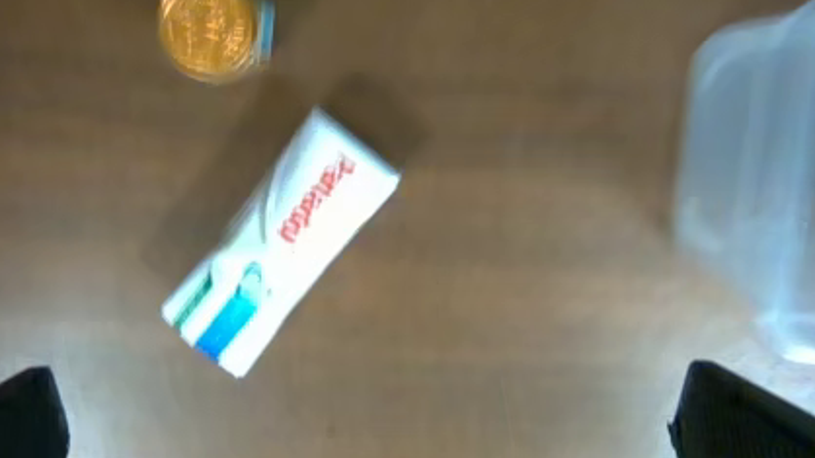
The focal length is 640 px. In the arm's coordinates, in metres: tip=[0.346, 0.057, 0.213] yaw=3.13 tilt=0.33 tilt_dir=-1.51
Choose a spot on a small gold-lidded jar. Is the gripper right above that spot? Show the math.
Small gold-lidded jar: at (215, 20)
Going straight down, the gripper lands at: (384, 197)
Gap right in the image ≈ -0.067 m
Gap up in the image ≈ 0.075 m
Image right, in the arm's axes = (cos(yaw), sin(yaw)) = (cos(3.13), sin(3.13)) = (-1.000, 0.012)
Image up, in the arm's axes = (-sin(yaw), cos(yaw)) = (-0.012, -1.000)
Move = gap right × image right + gap up × image up = -0.067 × (-1.000, 0.012) + 0.075 × (-0.012, -1.000) = (0.066, -0.076) m
Target = tip + move = (0.346, 0.057) + (0.066, -0.076) = (0.412, -0.019) m
Length of the move = √(0.066² + (-0.076)²) = 0.101 m
Lined up (within 0.02 m)? 0.101 ≥ 0.02, so no
